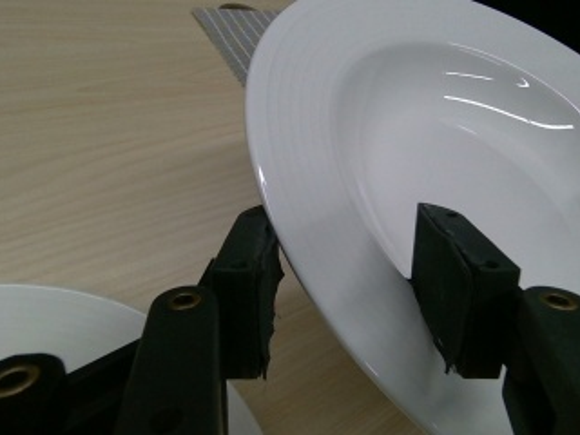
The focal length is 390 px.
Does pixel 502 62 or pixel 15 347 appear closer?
pixel 15 347

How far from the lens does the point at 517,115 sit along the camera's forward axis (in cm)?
18.3

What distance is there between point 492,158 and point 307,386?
0.15 metres

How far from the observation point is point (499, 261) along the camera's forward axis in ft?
0.23

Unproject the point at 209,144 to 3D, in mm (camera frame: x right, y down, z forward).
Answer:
(-58, -53, 288)

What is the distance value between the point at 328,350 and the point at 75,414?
17.2 cm

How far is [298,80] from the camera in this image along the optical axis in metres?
0.12

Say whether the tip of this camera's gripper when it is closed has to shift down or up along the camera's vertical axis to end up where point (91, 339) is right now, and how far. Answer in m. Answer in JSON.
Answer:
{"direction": "down", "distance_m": 0.041}

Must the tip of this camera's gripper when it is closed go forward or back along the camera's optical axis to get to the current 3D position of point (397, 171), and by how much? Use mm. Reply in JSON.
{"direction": "forward", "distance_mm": 44}

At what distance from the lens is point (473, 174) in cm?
16.9

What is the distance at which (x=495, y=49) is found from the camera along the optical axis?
180mm

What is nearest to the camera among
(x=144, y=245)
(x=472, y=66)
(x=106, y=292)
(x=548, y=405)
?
(x=548, y=405)

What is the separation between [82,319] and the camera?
0.16 metres

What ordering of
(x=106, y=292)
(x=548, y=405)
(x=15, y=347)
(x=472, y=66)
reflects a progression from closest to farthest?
(x=548, y=405) < (x=15, y=347) < (x=472, y=66) < (x=106, y=292)

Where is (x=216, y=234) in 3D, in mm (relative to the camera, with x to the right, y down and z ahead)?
(-45, 11, 246)

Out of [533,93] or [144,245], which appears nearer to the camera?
[533,93]

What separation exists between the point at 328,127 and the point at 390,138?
0.06 meters

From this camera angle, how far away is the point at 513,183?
0.567 ft

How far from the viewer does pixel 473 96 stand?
0.18 metres

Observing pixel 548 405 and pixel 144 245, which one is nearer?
pixel 548 405

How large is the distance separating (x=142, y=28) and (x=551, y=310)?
1.232 ft

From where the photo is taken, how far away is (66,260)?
0.21m

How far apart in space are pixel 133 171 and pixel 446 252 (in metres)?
0.23

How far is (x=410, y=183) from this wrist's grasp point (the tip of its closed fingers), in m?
0.06

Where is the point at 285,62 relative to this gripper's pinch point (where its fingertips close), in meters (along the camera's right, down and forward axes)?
(-0.018, -0.054, 0.006)

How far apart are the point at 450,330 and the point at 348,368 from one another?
0.497ft

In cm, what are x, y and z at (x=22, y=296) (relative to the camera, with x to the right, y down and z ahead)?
(-10.4, 3.1, 15.9)
